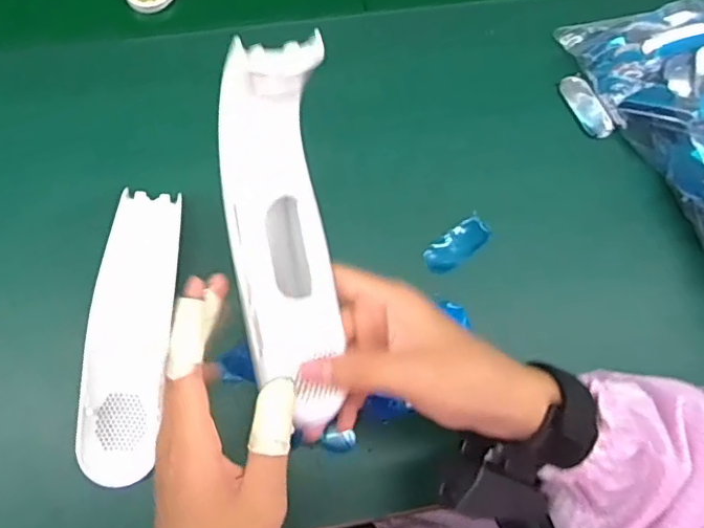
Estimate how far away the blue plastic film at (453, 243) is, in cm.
47.3
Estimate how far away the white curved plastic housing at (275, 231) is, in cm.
31.6
